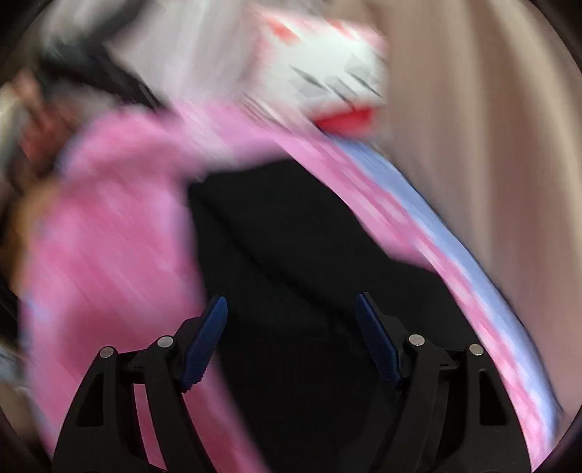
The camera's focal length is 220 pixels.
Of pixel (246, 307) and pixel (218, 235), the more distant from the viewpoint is pixel (218, 235).
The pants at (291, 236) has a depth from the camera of 8.4 inches.
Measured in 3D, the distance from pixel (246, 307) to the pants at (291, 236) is 3.3 inches.
